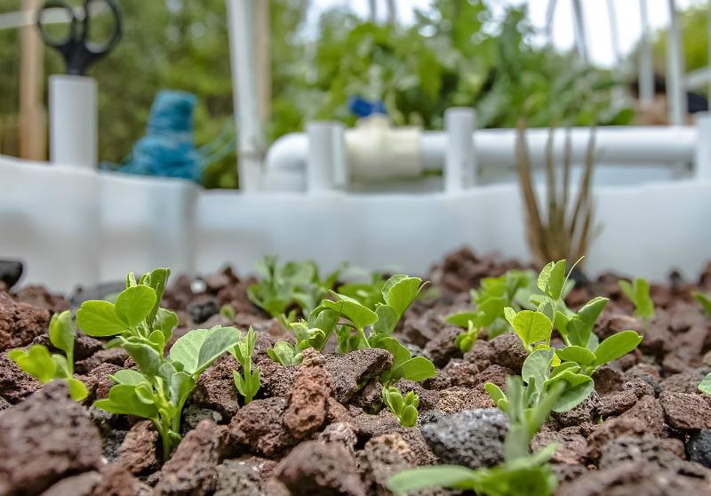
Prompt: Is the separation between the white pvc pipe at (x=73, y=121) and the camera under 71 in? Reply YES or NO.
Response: YES

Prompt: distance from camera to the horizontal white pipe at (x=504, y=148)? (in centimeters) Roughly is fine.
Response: 119 cm

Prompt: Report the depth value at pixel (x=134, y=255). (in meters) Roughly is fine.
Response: 1.08 m

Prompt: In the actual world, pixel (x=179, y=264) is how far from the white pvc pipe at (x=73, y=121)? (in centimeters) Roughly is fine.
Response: 19 cm

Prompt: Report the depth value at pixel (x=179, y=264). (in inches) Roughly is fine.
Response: 44 in

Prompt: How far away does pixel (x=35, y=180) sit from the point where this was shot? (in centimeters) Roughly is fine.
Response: 93 cm

